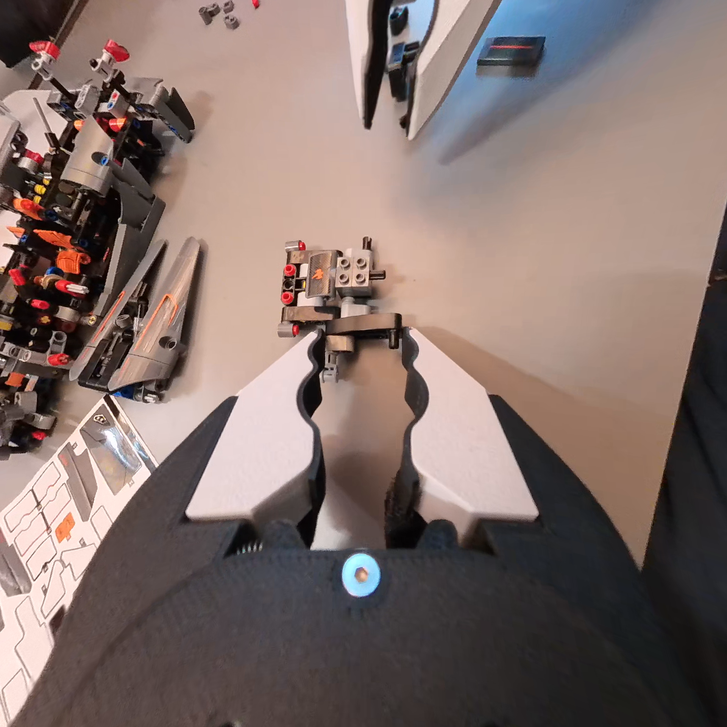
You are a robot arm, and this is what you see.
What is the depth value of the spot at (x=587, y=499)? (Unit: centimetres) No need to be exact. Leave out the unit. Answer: 6
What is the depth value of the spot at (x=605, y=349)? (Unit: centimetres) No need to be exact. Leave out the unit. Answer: 13
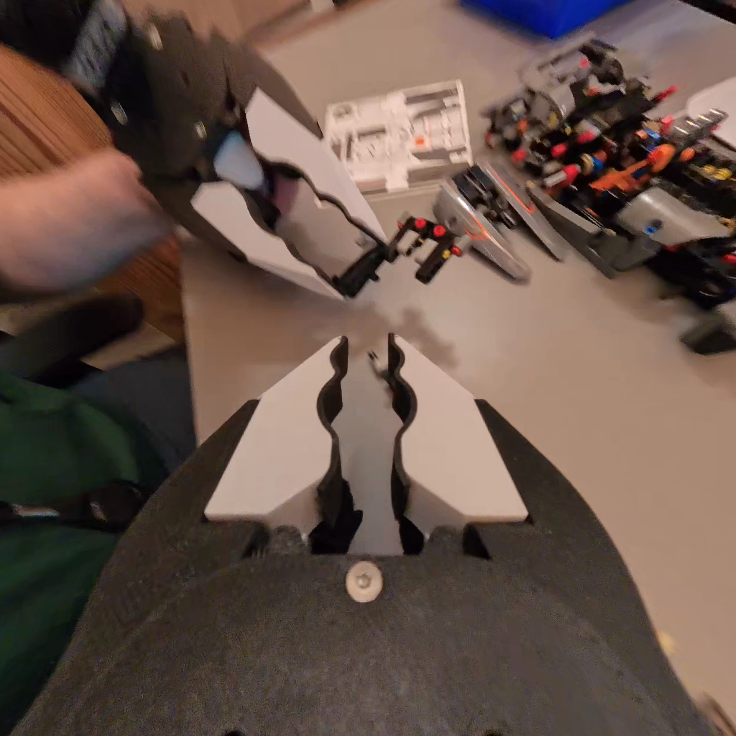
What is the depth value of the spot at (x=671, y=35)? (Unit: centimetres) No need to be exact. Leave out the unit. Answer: 30
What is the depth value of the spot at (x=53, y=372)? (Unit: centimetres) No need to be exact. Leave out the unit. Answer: 38
